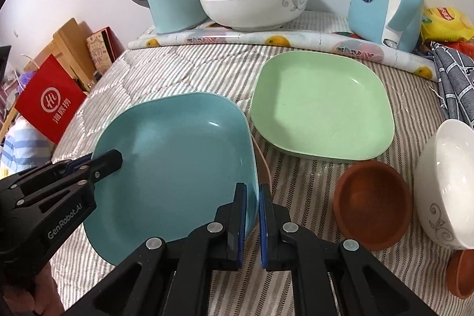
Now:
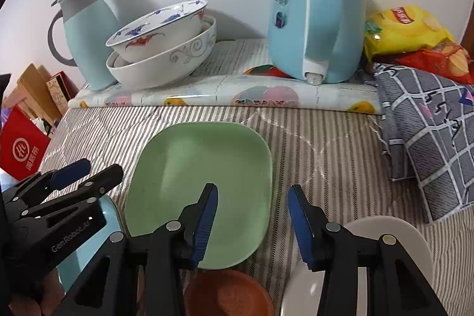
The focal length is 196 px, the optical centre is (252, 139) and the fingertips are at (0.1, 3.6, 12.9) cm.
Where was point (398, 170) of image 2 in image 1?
[454, 116]
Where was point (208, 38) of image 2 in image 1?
out of view
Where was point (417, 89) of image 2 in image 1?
[461, 63]
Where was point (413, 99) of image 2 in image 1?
[460, 67]
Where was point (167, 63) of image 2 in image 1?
[278, 6]
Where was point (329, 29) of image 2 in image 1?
[412, 6]
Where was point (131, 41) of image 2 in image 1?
out of view
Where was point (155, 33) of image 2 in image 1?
out of view
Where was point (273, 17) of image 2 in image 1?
out of view
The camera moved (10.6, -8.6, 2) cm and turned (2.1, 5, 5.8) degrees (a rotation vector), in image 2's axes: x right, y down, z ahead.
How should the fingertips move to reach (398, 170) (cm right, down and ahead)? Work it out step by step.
Same point in image 1: (454, 116)
Lens distortion: too large to triangulate
Depth by eye ≈ 16.6 cm
Right of the camera ≈ 15.8 cm
Down from the camera ≈ 3.3 cm
From the fingertips = (right, down, depth) − fingertips = (15.8, 3.3, 16.6) − (0.1, 3.6, 12.9) = (15.7, -0.3, 3.7) cm
Is that point where the fingertips would close? no
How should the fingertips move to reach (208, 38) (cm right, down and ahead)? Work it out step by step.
Same point in image 1: out of view, so can't triangulate
Depth by eye ≈ 24.7 cm
Right of the camera ≈ -6.3 cm
Down from the camera ≈ -14.3 cm
From the fingertips = (right, down, depth) − fingertips = (-6.3, -14.3, 24.7) − (0.1, 3.6, 12.9) = (-6.4, -17.9, 11.8) cm
Is that point where the fingertips would close? no
